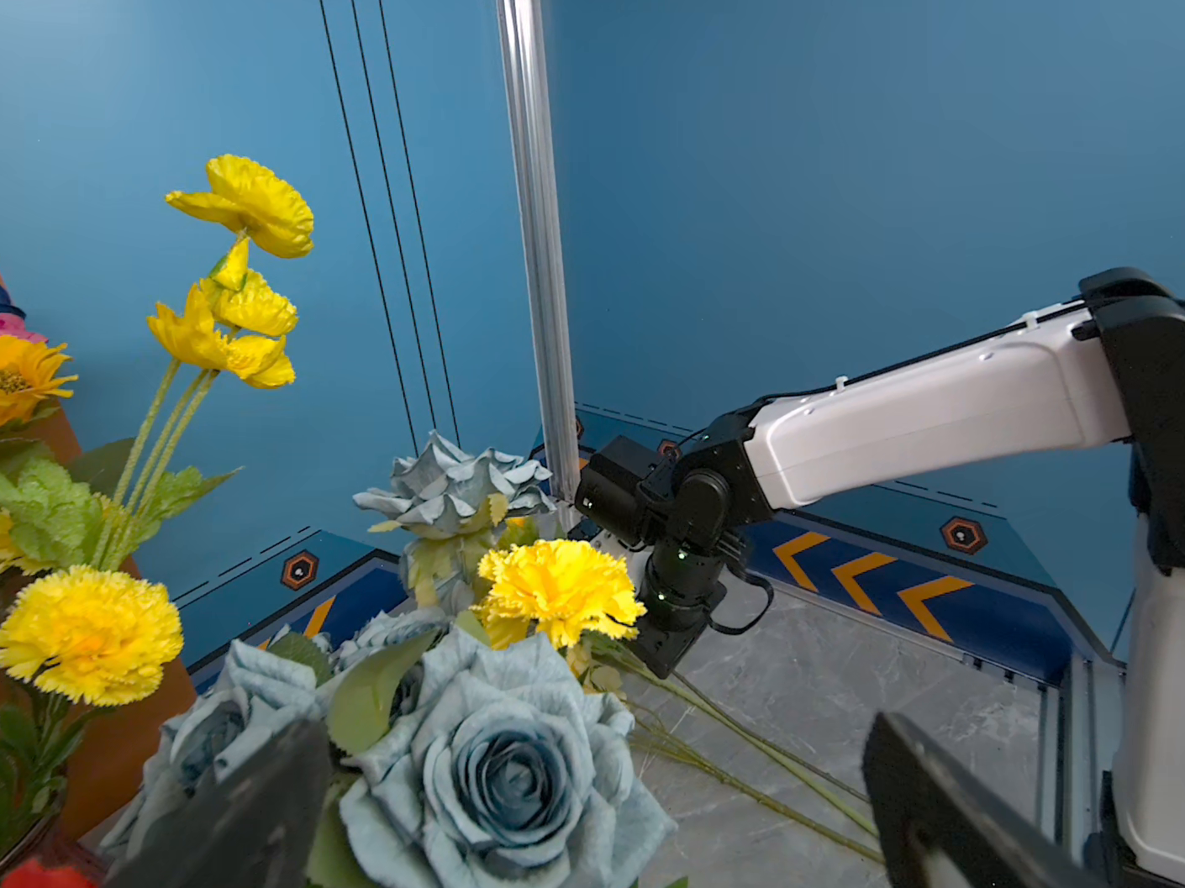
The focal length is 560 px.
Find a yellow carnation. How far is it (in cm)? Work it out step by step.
Position in the image: (86, 637)
Endpoints: (68, 697), (109, 572)
Size in the image = sqrt((109 - 68)^2 + (697 - 572)^2) = 132 px
Physical size ≈ 6.0 cm
Depth = focal length * physical size / size in the image = 560 * 6.0 / 132 = 25.5 cm
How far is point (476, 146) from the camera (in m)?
0.764
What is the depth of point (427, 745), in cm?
16.4
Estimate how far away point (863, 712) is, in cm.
58.6
